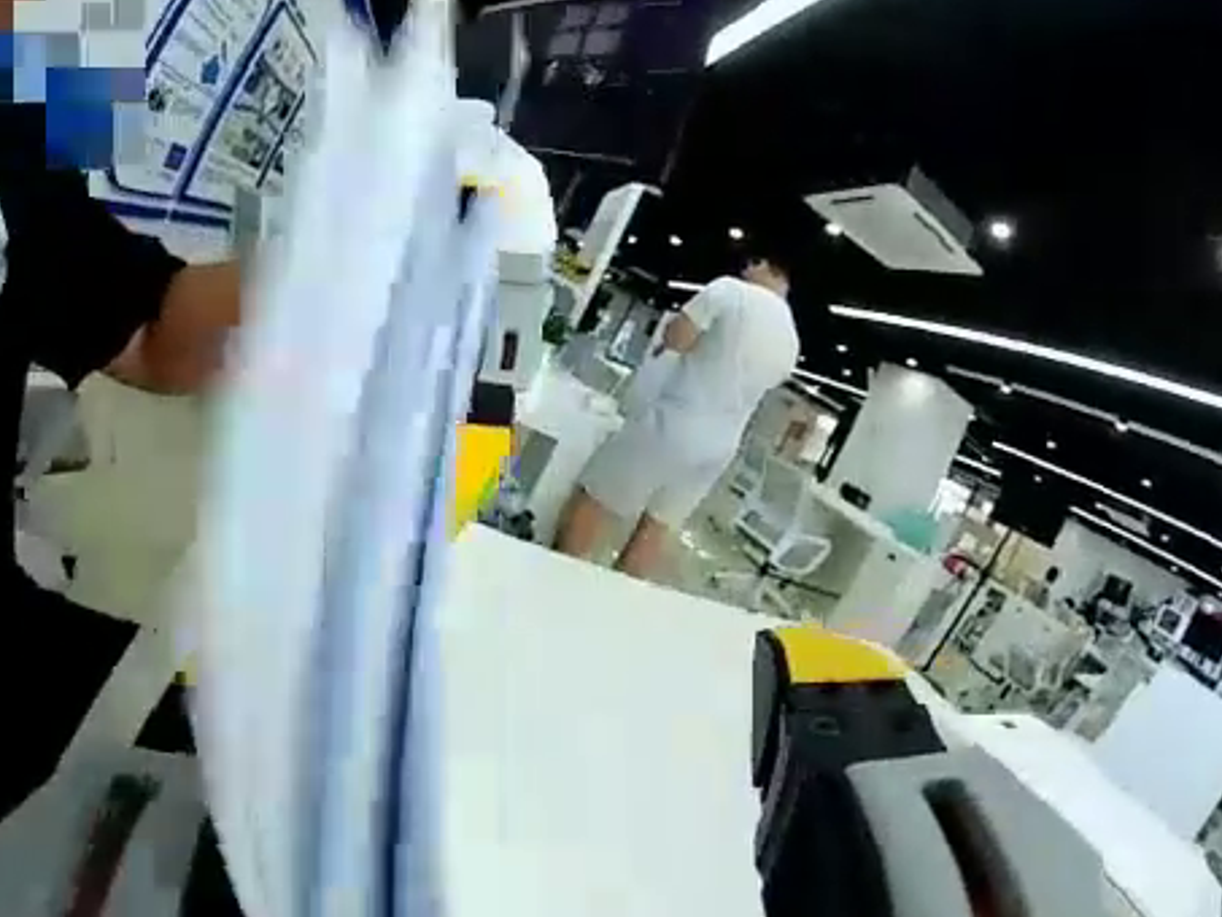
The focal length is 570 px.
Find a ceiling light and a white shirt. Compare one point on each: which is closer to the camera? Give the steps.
Ceiling light: at (1023, 349), depth ≈ 315.6 cm
White shirt: at (743, 354), depth ≈ 167.0 cm
Comparison: 167.0 < 315.6
Closer: white shirt
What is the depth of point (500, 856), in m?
0.243
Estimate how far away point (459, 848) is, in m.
0.239
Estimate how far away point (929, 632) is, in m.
2.915
